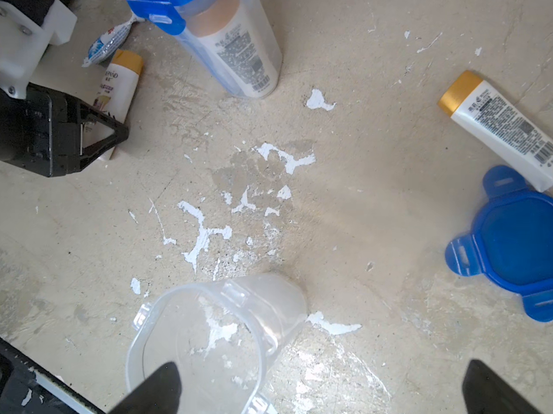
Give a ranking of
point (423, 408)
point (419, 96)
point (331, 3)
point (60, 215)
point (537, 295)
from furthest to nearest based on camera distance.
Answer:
1. point (60, 215)
2. point (331, 3)
3. point (419, 96)
4. point (423, 408)
5. point (537, 295)

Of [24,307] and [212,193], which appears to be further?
[24,307]

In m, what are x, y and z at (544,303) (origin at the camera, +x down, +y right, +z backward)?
(0.078, 0.230, -0.219)

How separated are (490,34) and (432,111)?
9.1 cm

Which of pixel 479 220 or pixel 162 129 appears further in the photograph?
pixel 162 129

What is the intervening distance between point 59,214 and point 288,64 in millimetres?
317

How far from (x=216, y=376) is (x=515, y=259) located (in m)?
0.303

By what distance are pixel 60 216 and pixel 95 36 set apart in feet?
0.700

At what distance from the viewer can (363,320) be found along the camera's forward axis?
27.0 cm

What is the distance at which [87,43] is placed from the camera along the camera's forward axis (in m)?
0.412

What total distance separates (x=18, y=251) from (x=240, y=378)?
1.020 ft

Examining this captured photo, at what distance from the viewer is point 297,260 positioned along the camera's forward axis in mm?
296

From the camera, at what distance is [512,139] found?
225 mm

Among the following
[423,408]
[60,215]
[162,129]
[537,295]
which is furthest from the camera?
[60,215]

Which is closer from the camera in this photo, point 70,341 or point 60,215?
point 70,341

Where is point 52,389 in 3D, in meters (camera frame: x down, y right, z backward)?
(0.190, -0.244, -0.366)

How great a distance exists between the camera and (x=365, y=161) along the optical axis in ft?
0.940

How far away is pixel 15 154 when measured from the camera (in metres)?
0.289

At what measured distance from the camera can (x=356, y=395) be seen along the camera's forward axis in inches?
10.40

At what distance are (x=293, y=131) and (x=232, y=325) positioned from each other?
19.9 centimetres

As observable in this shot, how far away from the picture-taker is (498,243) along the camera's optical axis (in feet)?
0.771

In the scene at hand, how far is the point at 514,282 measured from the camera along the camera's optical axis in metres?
0.227

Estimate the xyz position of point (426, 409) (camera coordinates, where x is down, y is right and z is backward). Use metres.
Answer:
(0.171, 0.135, -0.244)
